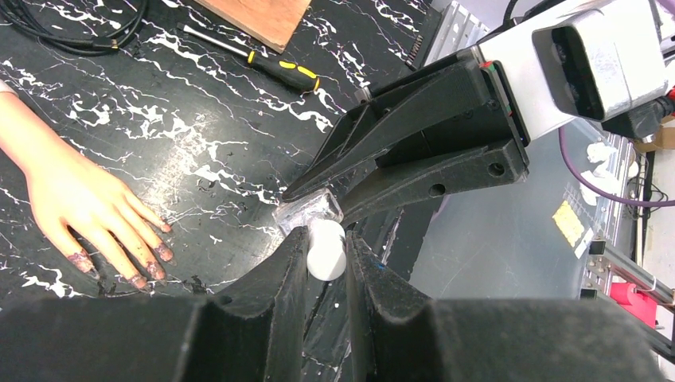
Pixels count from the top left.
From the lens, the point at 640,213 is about 219.6 centimetres away.
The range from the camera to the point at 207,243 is 42.7 centimetres.
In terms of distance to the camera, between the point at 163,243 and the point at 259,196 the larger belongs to the point at 259,196.
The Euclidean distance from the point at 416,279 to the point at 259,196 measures 27.6 centimetres.
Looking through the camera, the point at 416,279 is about 53.9 centimetres away.
